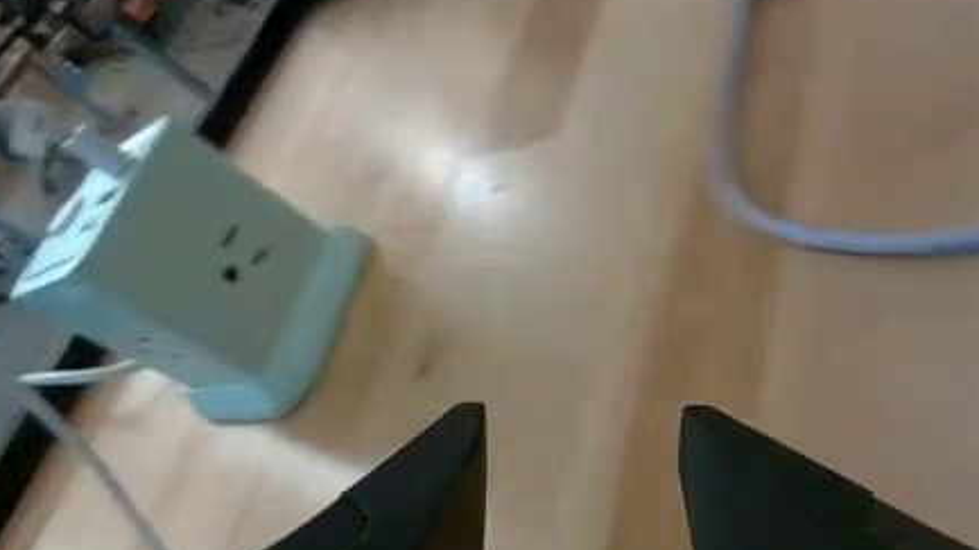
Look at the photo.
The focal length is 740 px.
Quick check: the pale cube outlet wider than 0.26m? Answer yes or no.
Answer: No
What's the distance to the pale cube outlet from the camera position? No need to be exact. Reply in plain English.
Answer: Roughly 0.25m from the viewpoint.
